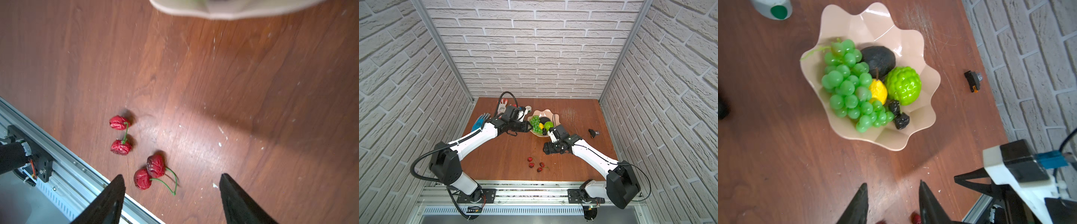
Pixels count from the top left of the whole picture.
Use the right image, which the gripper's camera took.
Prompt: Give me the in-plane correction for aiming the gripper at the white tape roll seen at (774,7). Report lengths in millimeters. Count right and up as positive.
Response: (-191, 142)

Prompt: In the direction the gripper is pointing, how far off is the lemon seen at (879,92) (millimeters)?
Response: 157

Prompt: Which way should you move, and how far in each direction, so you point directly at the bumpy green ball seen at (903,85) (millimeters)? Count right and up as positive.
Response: (19, 30)

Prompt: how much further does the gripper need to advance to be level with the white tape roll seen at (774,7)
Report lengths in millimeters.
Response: 196

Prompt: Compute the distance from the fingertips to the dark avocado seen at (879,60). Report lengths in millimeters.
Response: 201

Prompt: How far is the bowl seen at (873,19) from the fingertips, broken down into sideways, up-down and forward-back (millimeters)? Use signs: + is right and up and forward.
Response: (-40, 136, 248)

